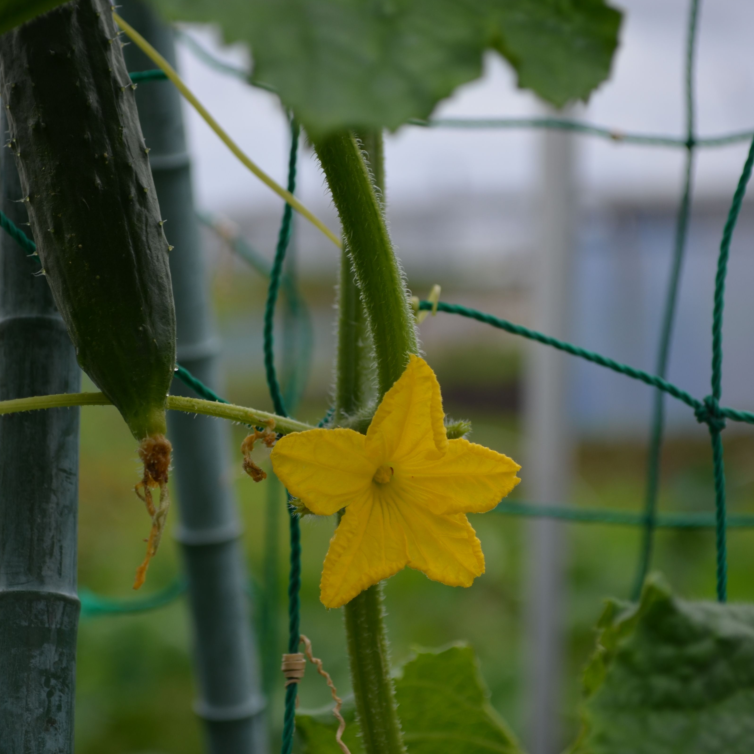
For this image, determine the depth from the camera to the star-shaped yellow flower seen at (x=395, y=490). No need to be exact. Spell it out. twenty-four centimetres
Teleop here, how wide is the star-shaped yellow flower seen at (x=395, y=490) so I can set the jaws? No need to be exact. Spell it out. four centimetres
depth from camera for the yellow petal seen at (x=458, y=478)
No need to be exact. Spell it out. twenty-three centimetres
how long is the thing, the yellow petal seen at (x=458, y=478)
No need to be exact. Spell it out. two centimetres
